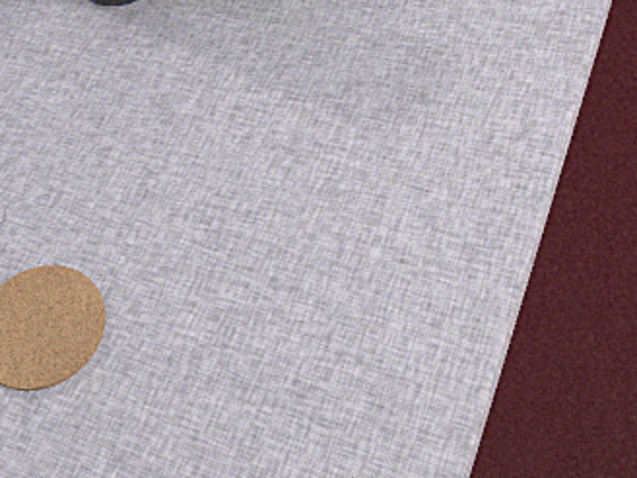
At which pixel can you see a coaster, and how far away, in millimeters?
[39, 327], 703 millimeters

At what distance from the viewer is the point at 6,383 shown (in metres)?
0.68

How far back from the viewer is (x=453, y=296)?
2.244 feet

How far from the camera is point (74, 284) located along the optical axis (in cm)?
71.9

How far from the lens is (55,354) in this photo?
69.0 centimetres

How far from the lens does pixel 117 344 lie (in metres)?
0.69

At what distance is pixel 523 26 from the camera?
799 millimetres

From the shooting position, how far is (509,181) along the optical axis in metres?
0.73

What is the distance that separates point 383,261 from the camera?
704 millimetres
